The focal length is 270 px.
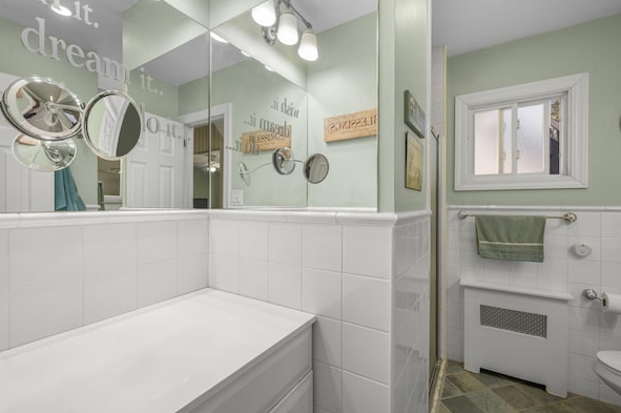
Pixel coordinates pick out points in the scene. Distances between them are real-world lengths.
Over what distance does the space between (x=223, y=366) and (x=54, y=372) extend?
36cm

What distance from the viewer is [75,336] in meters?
0.75

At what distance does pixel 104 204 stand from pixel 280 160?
627 mm

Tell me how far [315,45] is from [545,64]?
1888 millimetres

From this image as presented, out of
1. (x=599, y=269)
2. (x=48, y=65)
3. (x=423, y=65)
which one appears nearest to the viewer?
(x=48, y=65)

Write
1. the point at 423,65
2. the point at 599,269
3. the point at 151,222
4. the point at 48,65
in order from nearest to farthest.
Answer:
1. the point at 48,65
2. the point at 151,222
3. the point at 423,65
4. the point at 599,269

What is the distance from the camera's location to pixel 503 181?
2055mm

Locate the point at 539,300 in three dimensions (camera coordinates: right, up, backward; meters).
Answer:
(1.52, -0.62, -1.84)

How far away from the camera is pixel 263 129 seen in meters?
1.17

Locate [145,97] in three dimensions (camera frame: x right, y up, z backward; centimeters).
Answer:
(-61, 40, -98)

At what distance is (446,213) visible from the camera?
2189 mm

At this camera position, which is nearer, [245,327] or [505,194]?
[245,327]

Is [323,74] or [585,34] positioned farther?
[585,34]

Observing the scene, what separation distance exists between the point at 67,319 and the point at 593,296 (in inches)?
105

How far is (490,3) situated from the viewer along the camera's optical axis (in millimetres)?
1629

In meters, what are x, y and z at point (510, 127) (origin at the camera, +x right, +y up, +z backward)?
(1.55, 0.62, -2.14)

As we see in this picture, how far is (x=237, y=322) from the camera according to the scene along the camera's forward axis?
84cm

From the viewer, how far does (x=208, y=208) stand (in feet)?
3.95

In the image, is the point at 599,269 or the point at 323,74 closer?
the point at 323,74

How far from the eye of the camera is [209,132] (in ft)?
3.98

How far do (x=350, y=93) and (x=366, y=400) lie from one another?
0.97m

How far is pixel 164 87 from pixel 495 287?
2.32 m

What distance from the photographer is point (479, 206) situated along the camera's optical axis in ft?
6.81
